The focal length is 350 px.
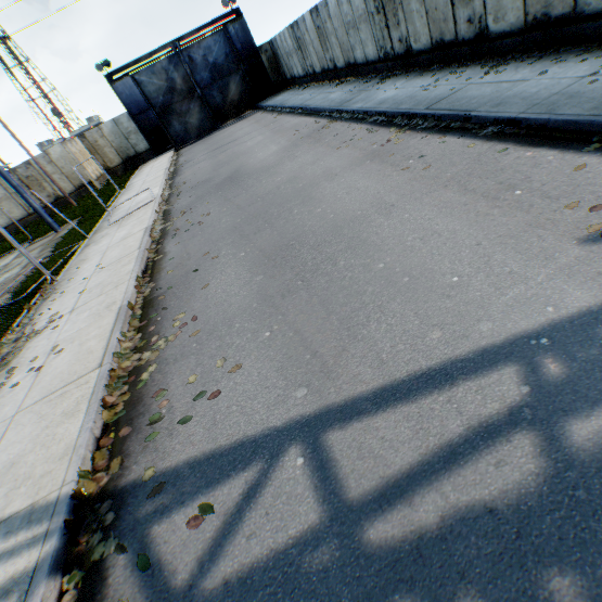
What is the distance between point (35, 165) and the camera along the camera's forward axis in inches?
942

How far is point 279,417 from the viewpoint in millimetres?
3352

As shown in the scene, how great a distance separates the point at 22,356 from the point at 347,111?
1154 centimetres

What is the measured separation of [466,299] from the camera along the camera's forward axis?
11.2 feet

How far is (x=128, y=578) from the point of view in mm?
2832

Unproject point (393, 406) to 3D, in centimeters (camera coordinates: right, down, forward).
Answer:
(78, 88, 291)

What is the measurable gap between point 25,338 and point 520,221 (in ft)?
30.2

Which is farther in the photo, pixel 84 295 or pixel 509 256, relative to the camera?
pixel 84 295

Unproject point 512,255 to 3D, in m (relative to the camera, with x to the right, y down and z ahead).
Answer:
(2.26, -0.49, 3.59)

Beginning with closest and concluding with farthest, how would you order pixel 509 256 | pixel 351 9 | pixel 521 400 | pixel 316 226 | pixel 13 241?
pixel 521 400, pixel 509 256, pixel 316 226, pixel 13 241, pixel 351 9

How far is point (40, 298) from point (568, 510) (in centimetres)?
1080

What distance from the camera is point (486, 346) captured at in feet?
9.63

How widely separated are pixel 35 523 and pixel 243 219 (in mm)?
6256

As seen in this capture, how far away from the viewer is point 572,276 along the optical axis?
3.07m

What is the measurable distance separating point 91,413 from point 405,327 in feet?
12.7

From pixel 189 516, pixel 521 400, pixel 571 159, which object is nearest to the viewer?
pixel 521 400

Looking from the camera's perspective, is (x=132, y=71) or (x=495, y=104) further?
(x=132, y=71)

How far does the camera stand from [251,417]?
351 centimetres

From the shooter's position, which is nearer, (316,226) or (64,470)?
(64,470)

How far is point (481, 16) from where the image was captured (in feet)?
28.1

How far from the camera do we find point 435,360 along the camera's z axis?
10.0 feet

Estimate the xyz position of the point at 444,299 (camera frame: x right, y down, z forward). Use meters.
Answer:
(1.49, -0.02, 3.54)

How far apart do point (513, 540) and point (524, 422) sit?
29.2 inches
